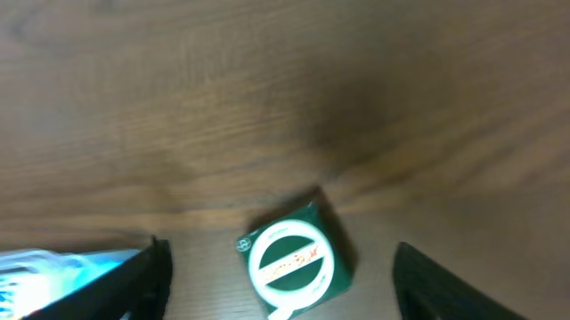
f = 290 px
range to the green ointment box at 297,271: 7.5 inches
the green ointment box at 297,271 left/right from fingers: 0.4 inches to the right
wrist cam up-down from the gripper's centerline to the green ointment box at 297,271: 3.0 inches down
